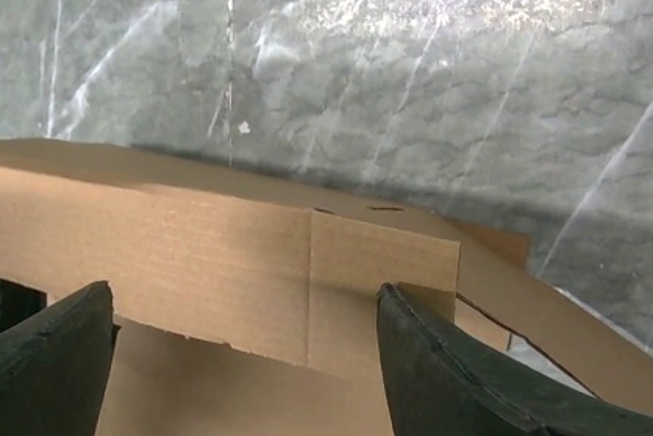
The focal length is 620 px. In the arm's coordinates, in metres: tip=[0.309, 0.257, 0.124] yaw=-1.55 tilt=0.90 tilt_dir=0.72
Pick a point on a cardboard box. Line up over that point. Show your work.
Cardboard box: at (217, 257)
Where the gripper would land: (298, 277)
Gap right in the image ≈ -0.025 m
Gap up in the image ≈ 0.003 m
Image right, in the arm's axes = (cos(yaw), sin(yaw)) = (cos(-1.55), sin(-1.55)) = (0.021, -1.000)
Image up, in the arm's axes = (-sin(yaw), cos(yaw)) = (1.000, 0.021)
Move = gap right * image right + gap up * image up = -0.025 * (0.021, -1.000) + 0.003 * (1.000, 0.021) = (0.002, 0.025) m
New position = tip + move = (0.309, 0.257) + (0.002, 0.025) = (0.311, 0.282) m
Length of the move = sqrt(0.002^2 + 0.025^2) = 0.025 m
Lined up before moving (within 0.02 m)? 0.025 >= 0.02, so no
